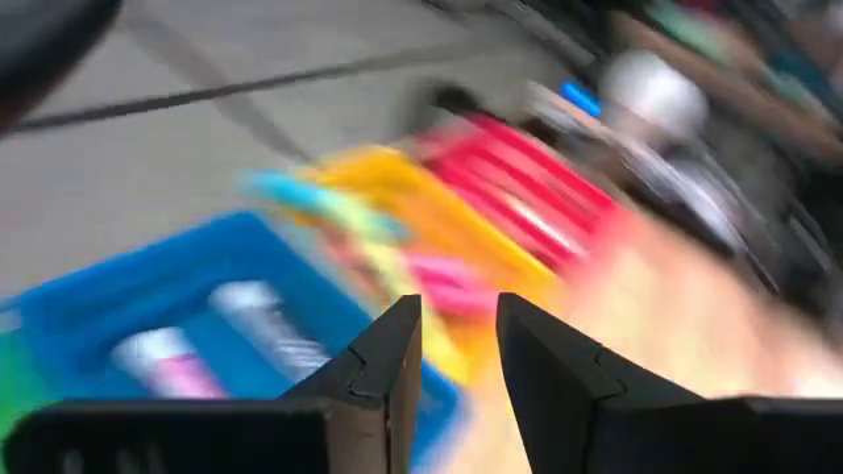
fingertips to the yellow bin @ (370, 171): 208mm
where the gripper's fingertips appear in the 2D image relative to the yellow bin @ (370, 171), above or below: below
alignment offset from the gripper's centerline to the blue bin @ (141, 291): left: 140mm, then down: 33mm
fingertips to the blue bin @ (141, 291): 163mm
